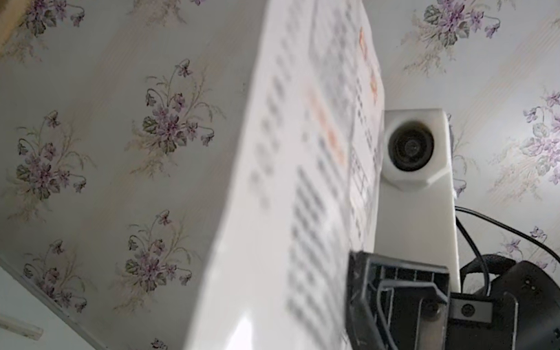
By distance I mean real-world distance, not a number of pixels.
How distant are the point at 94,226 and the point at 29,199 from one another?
0.108 meters

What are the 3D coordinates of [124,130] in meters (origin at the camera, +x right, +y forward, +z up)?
(-0.234, 0.758, 0.055)

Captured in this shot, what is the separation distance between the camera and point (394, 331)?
171 mm

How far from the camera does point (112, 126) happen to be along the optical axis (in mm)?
759

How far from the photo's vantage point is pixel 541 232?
68.7 cm

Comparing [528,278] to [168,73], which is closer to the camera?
[528,278]

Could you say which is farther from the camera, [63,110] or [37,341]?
[63,110]

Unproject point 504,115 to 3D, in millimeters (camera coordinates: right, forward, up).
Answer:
(336, 686, 80)

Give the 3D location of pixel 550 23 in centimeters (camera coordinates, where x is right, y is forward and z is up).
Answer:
(38.7, 67.0, 19.7)

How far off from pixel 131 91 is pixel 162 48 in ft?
0.247

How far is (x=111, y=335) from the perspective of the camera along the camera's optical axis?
2.556 feet

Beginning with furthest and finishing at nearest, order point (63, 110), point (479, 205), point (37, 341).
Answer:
1. point (63, 110)
2. point (479, 205)
3. point (37, 341)

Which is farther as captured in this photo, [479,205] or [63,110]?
[63,110]

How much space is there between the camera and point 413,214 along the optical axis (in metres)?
0.227

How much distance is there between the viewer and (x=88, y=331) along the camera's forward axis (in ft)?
2.567

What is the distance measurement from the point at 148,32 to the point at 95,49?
0.084m

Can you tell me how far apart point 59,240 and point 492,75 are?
713 millimetres

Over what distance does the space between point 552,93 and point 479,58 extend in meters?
0.120

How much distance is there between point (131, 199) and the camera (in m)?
0.764

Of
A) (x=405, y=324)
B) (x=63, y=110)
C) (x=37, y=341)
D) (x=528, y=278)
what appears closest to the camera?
(x=405, y=324)

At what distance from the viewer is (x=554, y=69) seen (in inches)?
26.45

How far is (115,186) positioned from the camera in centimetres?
76.5

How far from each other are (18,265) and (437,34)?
740 mm
